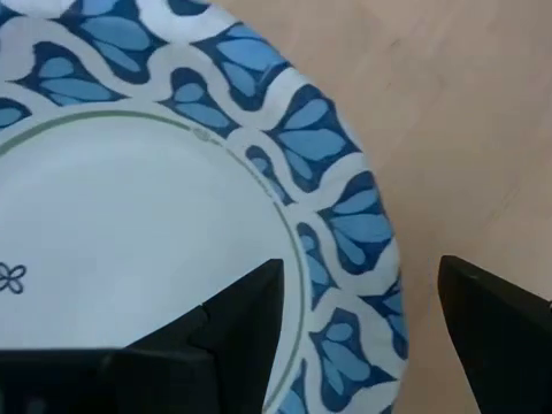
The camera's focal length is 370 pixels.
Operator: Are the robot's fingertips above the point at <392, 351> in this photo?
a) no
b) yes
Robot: b) yes
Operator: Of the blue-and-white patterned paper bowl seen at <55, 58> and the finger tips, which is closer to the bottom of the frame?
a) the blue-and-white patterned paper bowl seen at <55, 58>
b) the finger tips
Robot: b) the finger tips
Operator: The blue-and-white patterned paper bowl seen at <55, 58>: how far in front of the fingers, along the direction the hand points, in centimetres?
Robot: 1.9 cm
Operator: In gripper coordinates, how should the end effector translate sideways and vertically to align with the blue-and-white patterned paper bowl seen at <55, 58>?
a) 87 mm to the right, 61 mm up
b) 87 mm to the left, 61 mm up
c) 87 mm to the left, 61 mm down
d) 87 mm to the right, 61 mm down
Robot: b) 87 mm to the left, 61 mm up
